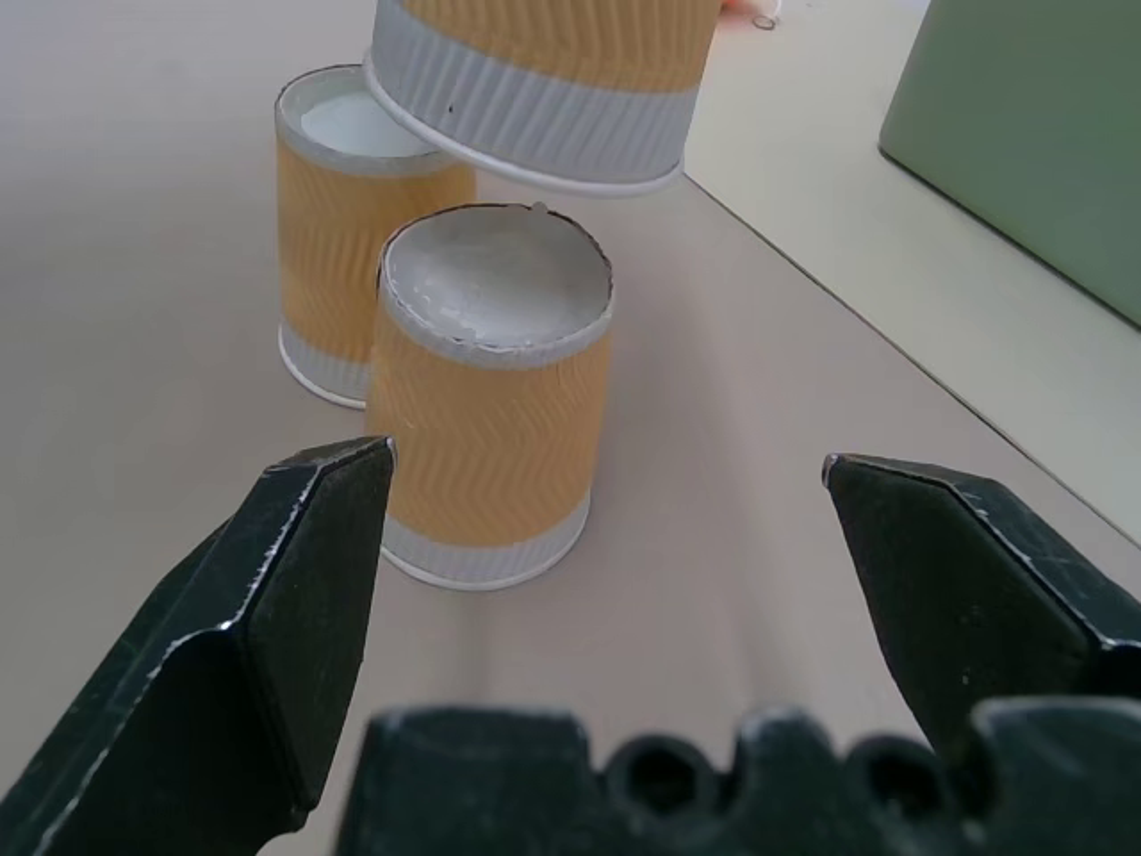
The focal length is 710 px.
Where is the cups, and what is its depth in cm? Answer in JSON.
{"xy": [491, 419], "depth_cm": 15.8}
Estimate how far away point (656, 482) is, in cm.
23.2
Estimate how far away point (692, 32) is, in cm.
13.8
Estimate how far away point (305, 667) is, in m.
0.07
